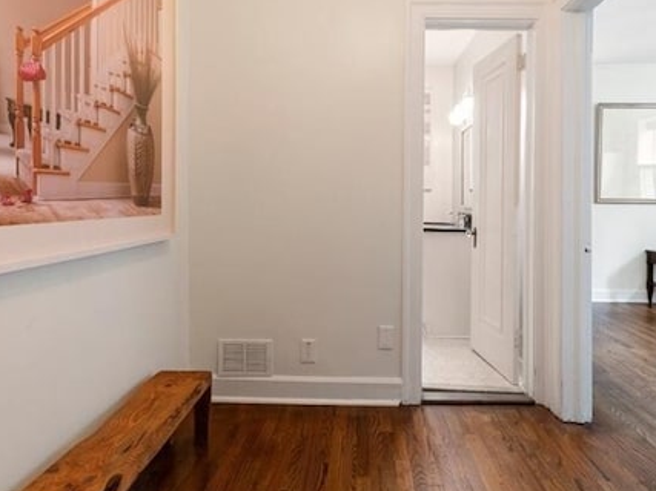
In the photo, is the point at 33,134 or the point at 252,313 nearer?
the point at 33,134

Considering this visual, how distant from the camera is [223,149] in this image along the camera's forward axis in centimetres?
255

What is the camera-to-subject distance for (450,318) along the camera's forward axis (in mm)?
3784

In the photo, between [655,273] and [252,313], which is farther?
[655,273]

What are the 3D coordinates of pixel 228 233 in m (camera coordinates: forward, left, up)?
(2.59, 0.57, 0.07)

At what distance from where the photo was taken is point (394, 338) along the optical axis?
8.40 feet

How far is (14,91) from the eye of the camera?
1.25 m

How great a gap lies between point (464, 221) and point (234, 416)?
2565 millimetres

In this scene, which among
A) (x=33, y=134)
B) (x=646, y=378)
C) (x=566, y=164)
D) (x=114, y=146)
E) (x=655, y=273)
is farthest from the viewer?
(x=655, y=273)

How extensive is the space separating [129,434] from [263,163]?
4.89 feet

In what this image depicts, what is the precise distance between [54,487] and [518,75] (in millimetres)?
2841

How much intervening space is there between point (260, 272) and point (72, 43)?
1.46 m

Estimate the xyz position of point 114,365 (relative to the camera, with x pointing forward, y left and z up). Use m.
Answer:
(1.87, 0.85, -0.48)

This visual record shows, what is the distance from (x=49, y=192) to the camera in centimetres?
140

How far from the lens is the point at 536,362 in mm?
2496

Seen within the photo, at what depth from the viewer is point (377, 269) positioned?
254cm

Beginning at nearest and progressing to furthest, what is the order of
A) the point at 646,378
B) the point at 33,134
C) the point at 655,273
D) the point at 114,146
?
the point at 33,134 < the point at 114,146 < the point at 646,378 < the point at 655,273

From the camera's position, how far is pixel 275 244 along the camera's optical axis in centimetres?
258

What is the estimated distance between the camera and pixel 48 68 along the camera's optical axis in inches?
53.3

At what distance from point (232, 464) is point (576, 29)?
2.70 m

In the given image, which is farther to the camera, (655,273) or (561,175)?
(655,273)

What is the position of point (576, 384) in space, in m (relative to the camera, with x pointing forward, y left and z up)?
(2.31, -1.31, -0.73)

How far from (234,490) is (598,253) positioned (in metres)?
4.84
